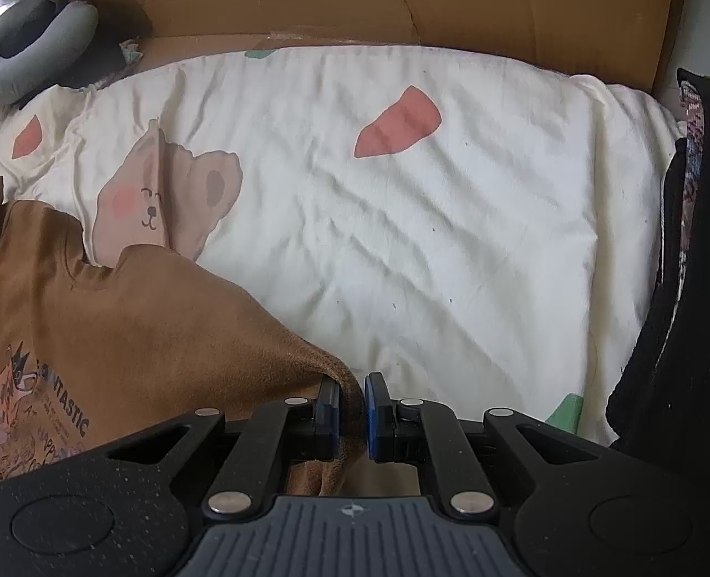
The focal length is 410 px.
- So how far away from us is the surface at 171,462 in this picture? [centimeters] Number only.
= 6.3
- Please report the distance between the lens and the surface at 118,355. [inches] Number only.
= 7.5
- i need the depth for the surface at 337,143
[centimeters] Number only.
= 31.4
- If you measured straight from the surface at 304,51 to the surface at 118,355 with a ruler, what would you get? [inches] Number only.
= 13.8
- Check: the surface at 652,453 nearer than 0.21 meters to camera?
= yes
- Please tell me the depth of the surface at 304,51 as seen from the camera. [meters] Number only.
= 0.383
